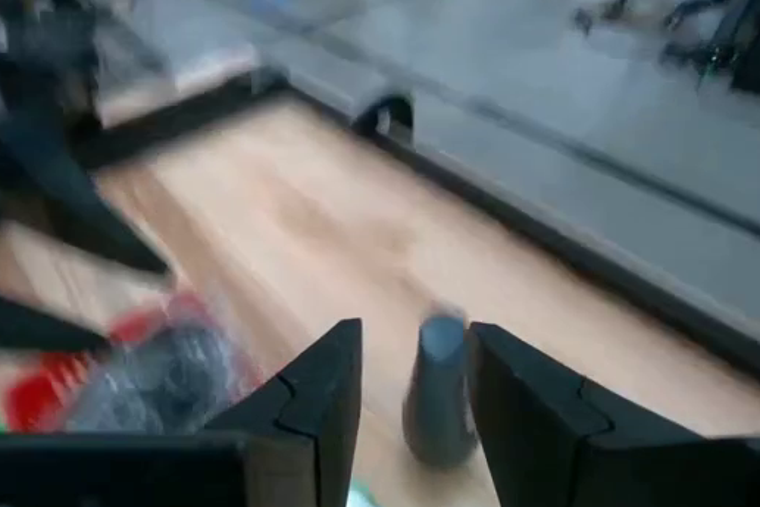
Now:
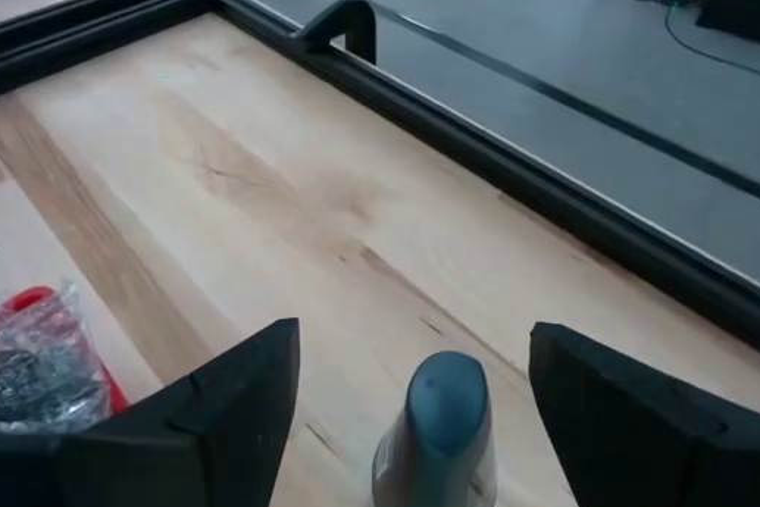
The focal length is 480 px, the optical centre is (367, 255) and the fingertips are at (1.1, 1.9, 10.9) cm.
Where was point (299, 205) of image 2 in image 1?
[353, 241]
